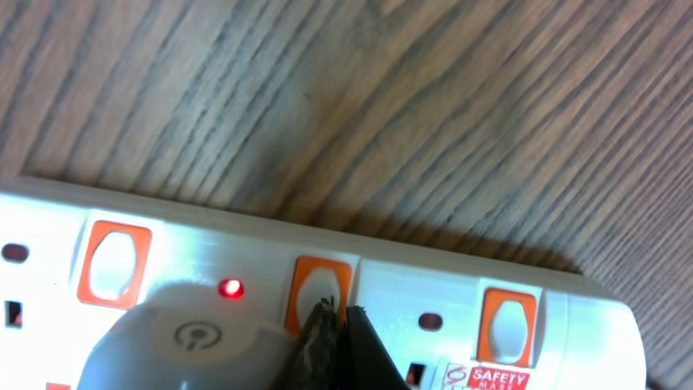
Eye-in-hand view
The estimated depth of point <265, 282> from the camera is 0.099 m.
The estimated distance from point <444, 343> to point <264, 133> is 0.080 m.
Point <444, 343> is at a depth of 0.103 m.
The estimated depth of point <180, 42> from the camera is 0.105 m.
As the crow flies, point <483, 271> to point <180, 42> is 0.110 m.
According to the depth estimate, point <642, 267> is 0.128 m from the camera.
